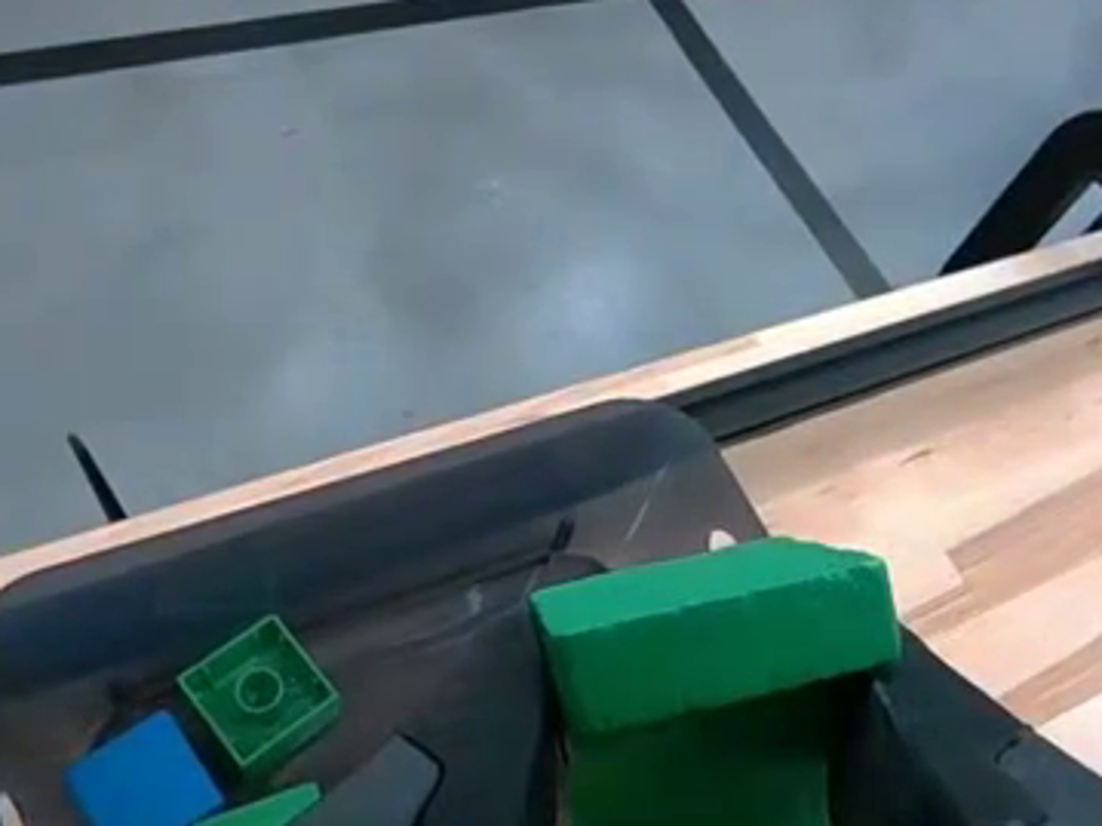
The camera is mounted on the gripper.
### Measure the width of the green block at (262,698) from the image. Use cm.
3.1

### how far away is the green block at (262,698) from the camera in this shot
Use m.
0.275

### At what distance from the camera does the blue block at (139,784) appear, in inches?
9.7

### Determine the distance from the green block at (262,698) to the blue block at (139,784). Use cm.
3.9

